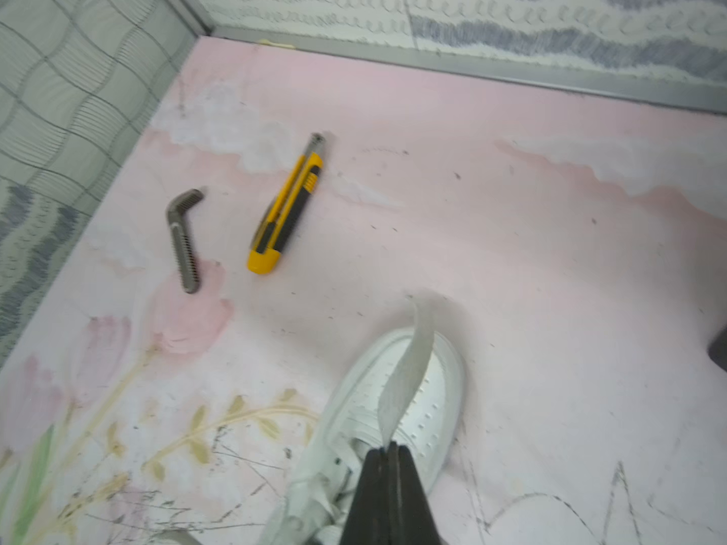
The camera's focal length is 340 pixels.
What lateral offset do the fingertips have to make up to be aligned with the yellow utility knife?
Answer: left: 4.4in
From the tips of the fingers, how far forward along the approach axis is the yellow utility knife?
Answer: 10.8in
